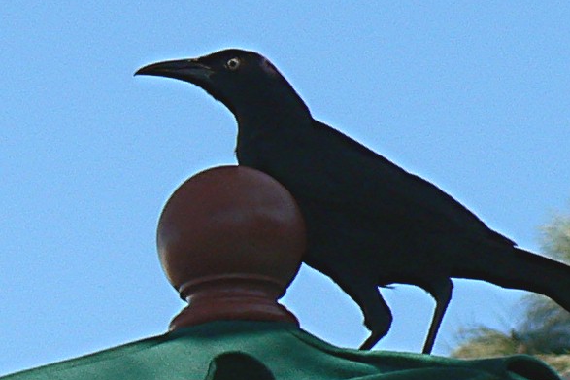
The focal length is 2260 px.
the red-brown finial ball distance from viewpoint (meters): 1.31
the black bird depth from viewpoint (meters): 1.51
the spot at pixel (434,283) distance from viewpoint (meters): 1.51
line length the red-brown finial ball at (230,246) to the black bird at (413,220) (meters): 0.23
camera range to the spot at pixel (235,87) (meters): 1.58
distance from the spot at pixel (230,89) to the spot at pixel (356,240) (meters): 0.16
the spot at pixel (434,283) to the spot at pixel (235,87) straight line (meters): 0.20
